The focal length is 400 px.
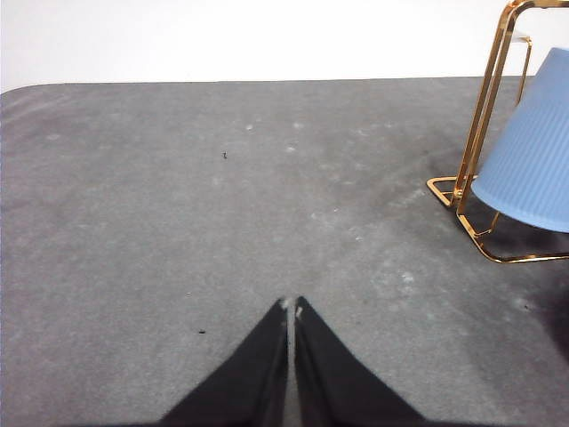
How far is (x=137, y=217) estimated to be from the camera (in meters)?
0.36

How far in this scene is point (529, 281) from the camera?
29.9cm

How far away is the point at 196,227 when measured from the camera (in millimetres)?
348

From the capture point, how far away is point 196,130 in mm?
515

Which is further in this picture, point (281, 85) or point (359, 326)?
point (281, 85)

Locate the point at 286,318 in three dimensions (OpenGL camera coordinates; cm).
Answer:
(-0.1, -2.9, -11.1)

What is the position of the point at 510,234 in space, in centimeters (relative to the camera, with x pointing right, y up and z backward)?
(18.6, -1.7, -34.4)

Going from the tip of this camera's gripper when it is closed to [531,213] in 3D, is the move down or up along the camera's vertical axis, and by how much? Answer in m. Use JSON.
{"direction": "up", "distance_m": 0.030}

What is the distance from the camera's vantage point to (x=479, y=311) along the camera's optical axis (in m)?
0.27

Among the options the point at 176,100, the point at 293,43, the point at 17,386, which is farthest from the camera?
the point at 293,43

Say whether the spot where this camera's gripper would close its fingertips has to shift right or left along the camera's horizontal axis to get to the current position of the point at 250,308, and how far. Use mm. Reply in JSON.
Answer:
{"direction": "left", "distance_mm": 29}

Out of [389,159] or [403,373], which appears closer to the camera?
[403,373]

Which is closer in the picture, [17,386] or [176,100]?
[17,386]

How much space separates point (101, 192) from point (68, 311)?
0.501 ft

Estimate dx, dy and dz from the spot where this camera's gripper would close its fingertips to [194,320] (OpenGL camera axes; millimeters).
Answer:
(-64, -40, -141)

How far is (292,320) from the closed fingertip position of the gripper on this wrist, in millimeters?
145

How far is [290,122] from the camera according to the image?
54.2cm

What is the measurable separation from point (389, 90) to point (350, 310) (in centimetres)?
48.3

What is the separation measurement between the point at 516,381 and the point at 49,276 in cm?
31.7

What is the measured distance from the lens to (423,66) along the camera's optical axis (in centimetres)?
70.4

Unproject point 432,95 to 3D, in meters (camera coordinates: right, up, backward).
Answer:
(0.222, 0.186, -0.636)

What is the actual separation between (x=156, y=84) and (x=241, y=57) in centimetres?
14.7

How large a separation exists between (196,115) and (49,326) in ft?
1.20

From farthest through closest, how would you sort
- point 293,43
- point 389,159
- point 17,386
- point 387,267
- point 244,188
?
point 293,43, point 389,159, point 244,188, point 387,267, point 17,386

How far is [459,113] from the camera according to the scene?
575 millimetres

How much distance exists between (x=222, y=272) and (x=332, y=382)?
232 mm

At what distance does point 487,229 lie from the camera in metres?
0.35
